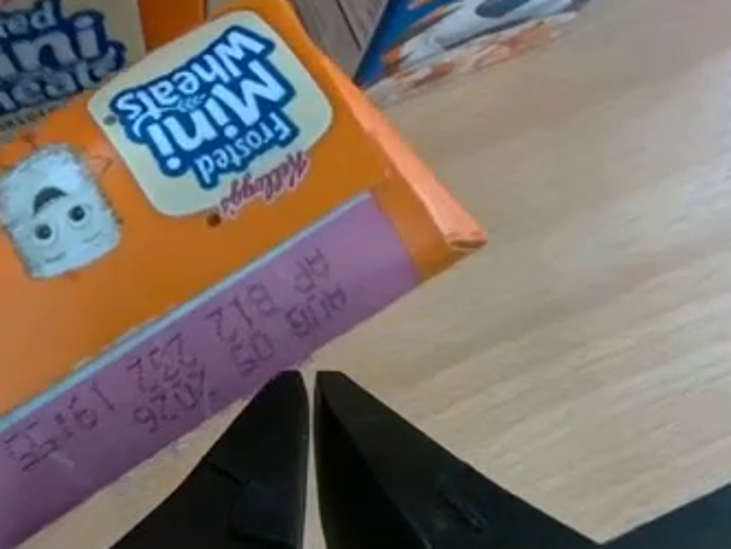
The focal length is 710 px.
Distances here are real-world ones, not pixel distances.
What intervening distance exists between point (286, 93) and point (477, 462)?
140 mm

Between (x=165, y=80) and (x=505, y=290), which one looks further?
(x=505, y=290)

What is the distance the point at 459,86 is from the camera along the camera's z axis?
0.729ft

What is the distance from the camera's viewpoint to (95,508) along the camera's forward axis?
0.598ft

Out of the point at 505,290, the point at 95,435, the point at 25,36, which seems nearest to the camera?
the point at 95,435

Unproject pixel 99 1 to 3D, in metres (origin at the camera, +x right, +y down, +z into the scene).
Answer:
(-0.042, -0.043, 0.108)

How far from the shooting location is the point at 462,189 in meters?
0.217

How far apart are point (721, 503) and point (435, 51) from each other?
158 mm

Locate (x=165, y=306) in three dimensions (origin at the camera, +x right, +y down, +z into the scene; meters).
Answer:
(-0.025, 0.004, 0.088)

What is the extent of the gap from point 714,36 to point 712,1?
1.2 cm

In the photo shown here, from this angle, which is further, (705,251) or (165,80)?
(705,251)

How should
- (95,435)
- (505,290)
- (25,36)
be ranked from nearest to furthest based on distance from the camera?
(95,435), (25,36), (505,290)

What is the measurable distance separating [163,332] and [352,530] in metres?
0.033

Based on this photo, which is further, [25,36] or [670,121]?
[670,121]

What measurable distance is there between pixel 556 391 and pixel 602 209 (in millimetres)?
57

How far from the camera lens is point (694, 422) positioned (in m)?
0.221

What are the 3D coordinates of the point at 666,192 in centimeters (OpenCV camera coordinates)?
(8.9, -2.5, 23.1)

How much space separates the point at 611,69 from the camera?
23.4 centimetres

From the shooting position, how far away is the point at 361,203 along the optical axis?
9.4 cm

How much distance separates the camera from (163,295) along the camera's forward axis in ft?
0.288

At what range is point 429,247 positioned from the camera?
9.6cm

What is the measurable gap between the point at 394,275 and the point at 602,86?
16.3 centimetres

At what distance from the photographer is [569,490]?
0.687 feet
